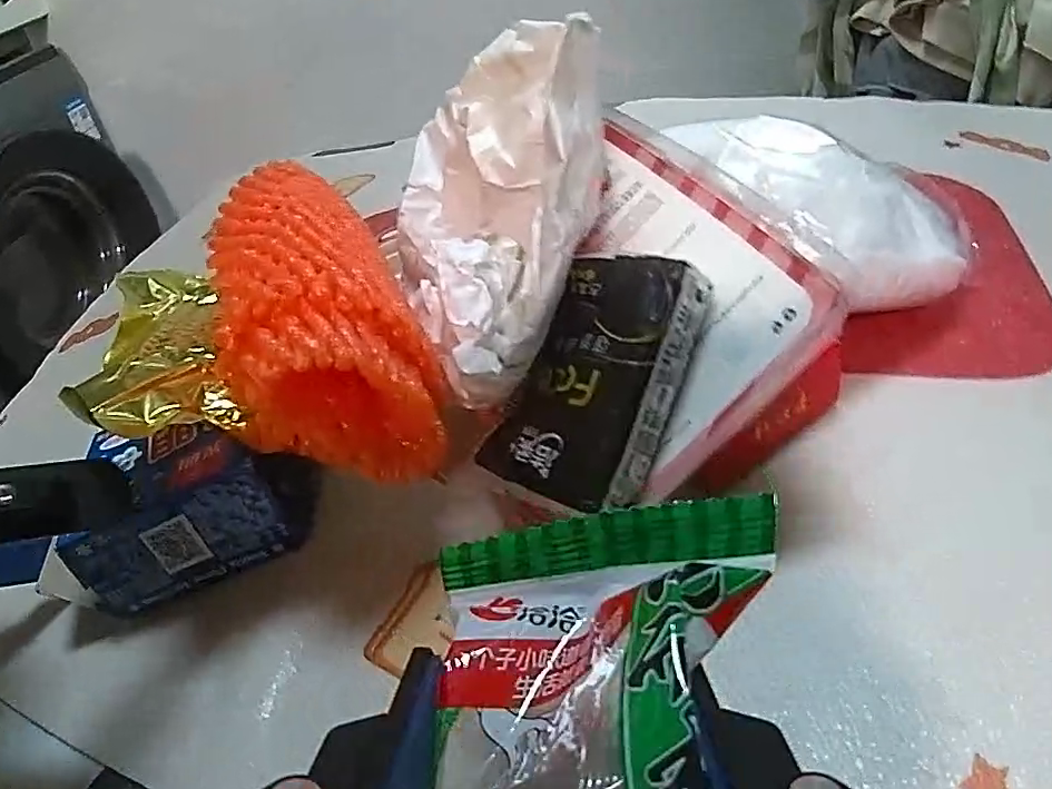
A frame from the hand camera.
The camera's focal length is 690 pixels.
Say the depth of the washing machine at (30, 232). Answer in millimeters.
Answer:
859 mm
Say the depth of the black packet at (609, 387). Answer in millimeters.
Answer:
155 mm
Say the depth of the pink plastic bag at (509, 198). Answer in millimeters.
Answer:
168 mm
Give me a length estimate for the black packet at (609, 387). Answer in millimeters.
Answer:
64 mm
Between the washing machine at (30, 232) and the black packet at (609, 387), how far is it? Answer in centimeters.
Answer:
123.2 cm
